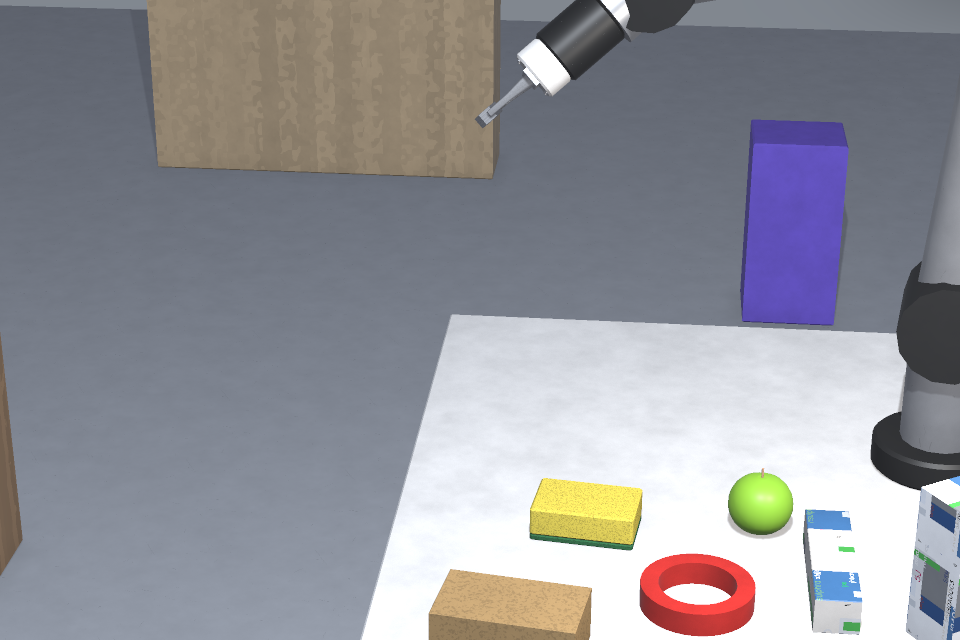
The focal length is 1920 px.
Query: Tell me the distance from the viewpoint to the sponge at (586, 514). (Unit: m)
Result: Estimated at 1.95 m.
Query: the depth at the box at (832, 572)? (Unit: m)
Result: 1.84 m, roughly.
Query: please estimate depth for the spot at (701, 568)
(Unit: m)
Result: The spot at (701, 568) sits about 1.89 m away.
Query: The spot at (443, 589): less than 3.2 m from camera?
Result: Yes.
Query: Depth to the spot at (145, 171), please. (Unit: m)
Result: 5.08 m, roughly.
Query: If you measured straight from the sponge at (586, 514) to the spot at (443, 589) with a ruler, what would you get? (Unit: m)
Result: About 0.22 m, straight-line.
